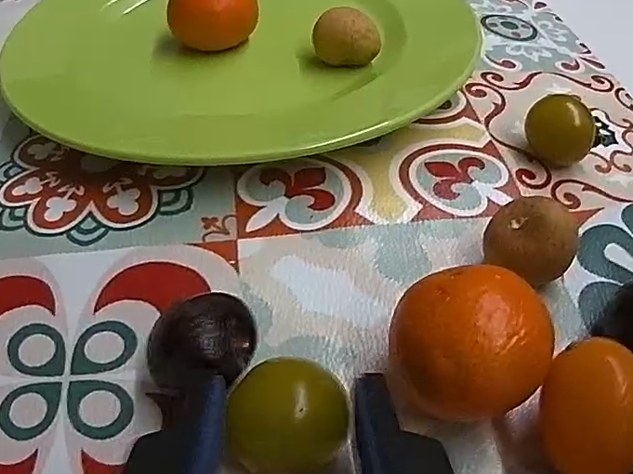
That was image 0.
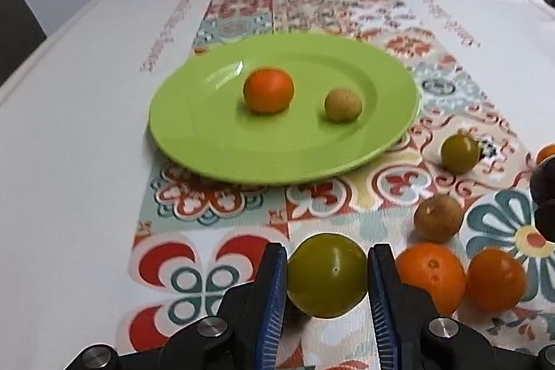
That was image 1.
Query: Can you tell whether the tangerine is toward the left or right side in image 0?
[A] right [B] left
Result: B
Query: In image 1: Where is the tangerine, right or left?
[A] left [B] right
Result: B
